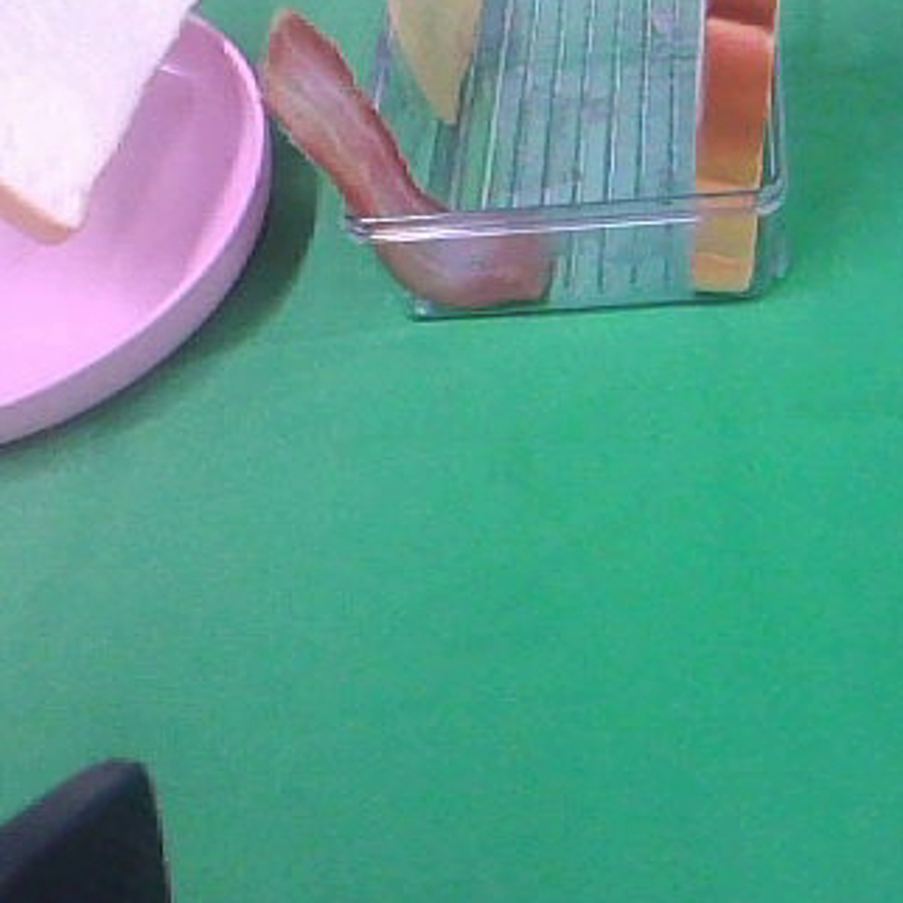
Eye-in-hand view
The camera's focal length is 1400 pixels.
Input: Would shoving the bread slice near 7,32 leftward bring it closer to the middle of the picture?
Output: no
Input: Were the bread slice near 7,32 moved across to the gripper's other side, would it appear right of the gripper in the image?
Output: yes
